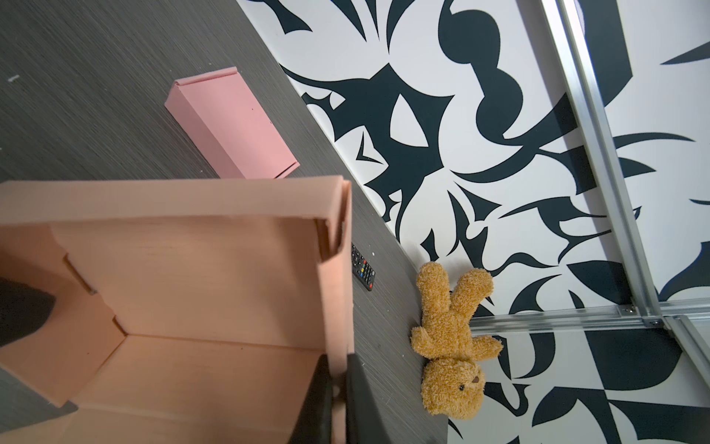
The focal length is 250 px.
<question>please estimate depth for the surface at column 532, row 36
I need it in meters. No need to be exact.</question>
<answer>approx. 0.39 m</answer>
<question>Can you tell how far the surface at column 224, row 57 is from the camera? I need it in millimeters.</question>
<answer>approx. 410 mm</answer>
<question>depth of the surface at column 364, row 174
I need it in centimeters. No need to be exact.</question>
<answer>approx. 63 cm</answer>
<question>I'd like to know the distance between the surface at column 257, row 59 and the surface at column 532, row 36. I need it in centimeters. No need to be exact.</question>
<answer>approx. 46 cm</answer>
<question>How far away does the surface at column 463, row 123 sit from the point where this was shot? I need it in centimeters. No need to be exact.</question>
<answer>approx. 49 cm</answer>
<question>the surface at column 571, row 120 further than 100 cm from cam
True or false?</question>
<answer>false</answer>
